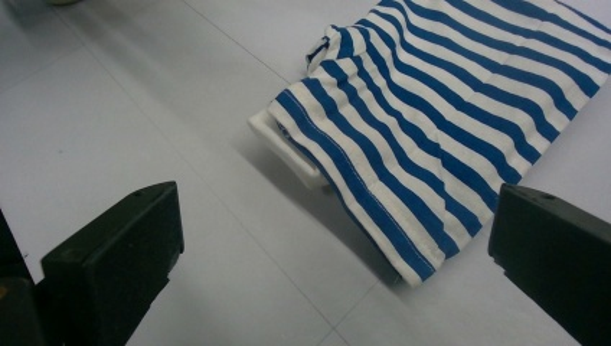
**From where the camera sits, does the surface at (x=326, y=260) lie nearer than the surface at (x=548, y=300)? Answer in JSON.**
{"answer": false}

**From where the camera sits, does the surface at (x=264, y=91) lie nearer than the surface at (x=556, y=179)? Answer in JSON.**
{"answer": false}

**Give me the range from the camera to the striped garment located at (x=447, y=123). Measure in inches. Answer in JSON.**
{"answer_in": 7.2}

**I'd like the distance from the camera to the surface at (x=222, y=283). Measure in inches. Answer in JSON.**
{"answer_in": 6.7}

